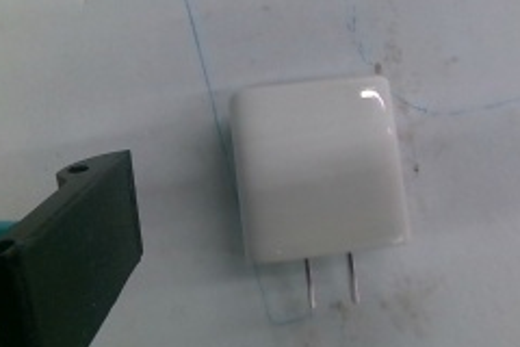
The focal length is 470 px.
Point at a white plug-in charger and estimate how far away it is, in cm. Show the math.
Pixel: (313, 129)
Edge pixels: (242, 202), (401, 182)
Size in pixels = sqrt((401 - 242)^2 + (202 - 182)^2) = 160 px
Physical size ≈ 4.5 cm
Depth = focal length * physical size / size in pixels = 470 * 4.5 / 160 = 13.2 cm
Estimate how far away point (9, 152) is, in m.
0.153
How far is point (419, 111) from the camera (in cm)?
16.1
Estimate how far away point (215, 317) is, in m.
0.151
